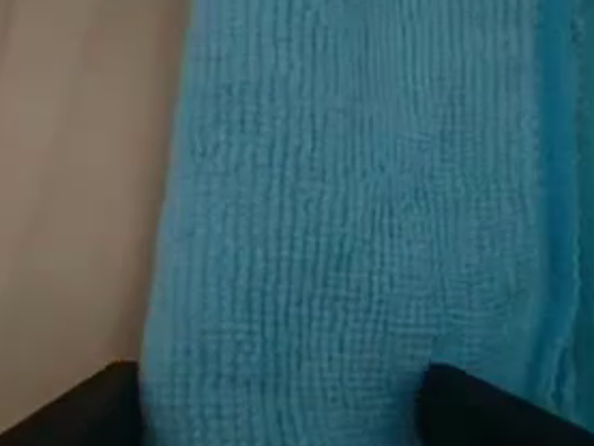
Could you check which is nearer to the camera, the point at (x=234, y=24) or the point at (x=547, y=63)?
The point at (x=234, y=24)
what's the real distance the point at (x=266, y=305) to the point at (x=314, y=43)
4.1 cm
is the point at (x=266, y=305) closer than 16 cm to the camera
Yes
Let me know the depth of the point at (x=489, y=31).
12.4 cm
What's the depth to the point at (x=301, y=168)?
10.5 cm
